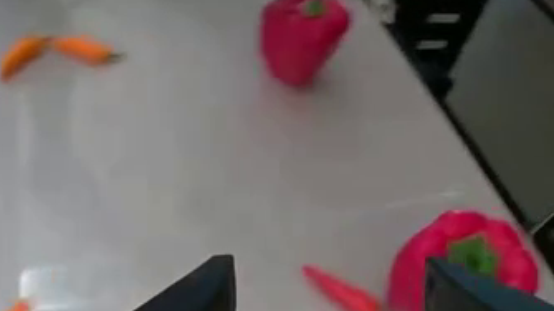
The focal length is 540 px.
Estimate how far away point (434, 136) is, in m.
0.47
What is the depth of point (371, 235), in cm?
38.7
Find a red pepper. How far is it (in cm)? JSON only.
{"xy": [306, 15], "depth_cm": 42.8}
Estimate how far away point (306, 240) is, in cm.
37.5
